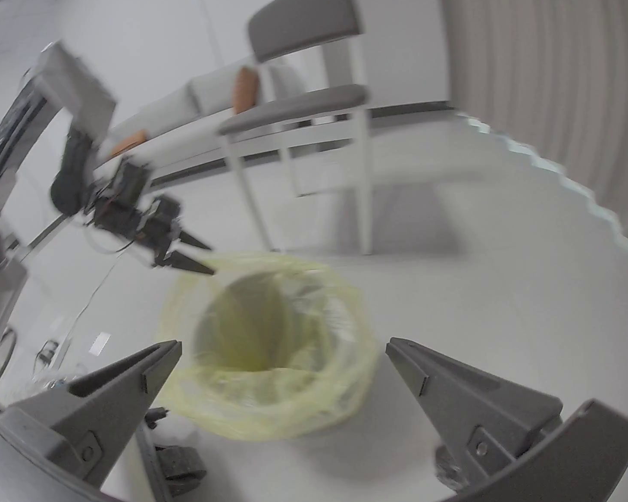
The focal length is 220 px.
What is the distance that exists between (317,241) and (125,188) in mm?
605

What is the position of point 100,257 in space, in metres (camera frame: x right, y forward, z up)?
(-1.314, 1.009, -0.067)

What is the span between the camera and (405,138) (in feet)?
4.425

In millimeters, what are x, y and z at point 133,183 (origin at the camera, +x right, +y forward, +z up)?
(-252, 242, 92)

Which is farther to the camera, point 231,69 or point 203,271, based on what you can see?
point 231,69

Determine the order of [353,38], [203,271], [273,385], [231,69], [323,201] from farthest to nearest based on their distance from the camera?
1. [231,69]
2. [323,201]
3. [353,38]
4. [203,271]
5. [273,385]

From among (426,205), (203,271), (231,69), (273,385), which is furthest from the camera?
(231,69)

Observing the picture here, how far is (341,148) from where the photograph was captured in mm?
1401

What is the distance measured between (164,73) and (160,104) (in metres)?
0.484

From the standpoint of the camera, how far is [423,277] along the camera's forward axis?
585 mm

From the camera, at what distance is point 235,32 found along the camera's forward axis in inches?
55.14

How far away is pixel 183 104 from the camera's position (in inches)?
60.39

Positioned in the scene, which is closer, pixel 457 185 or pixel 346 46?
pixel 457 185

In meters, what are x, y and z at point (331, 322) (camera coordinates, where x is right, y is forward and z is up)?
(0.023, 0.284, -0.092)

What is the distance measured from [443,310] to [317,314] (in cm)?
37.4

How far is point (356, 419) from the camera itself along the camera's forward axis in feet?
1.243

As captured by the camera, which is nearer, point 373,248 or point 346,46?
point 373,248

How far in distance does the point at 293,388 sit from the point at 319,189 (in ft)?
3.061

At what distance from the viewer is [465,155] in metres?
1.051

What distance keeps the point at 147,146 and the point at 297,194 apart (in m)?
1.525

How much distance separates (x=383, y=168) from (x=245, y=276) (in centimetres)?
98.1

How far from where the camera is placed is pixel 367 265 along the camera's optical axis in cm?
65.8

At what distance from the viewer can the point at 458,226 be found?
69.1 cm
